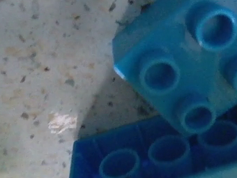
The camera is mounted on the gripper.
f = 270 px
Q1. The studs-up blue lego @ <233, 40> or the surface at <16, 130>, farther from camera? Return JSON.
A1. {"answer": "surface at <16, 130>"}

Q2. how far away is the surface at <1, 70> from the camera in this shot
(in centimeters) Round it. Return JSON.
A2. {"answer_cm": 8}

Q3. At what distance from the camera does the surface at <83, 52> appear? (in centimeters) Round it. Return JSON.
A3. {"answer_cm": 8}

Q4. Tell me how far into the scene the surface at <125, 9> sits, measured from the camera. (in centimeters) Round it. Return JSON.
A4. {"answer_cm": 8}

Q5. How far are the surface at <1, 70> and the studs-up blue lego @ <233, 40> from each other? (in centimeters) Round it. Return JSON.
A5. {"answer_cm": 7}

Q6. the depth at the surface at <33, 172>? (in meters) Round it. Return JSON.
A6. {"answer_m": 0.10}

